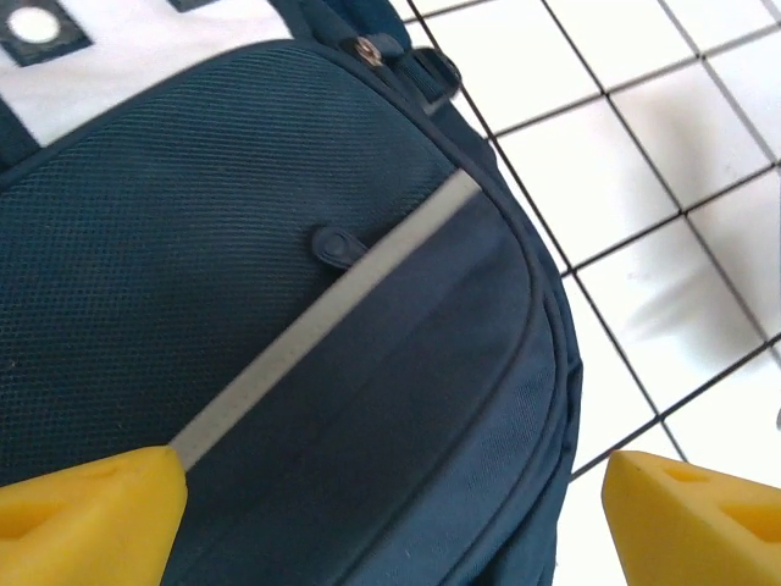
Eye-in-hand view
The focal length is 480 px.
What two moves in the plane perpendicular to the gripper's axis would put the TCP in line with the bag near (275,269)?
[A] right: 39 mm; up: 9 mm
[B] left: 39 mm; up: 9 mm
B

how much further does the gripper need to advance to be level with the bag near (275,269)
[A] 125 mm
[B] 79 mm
B

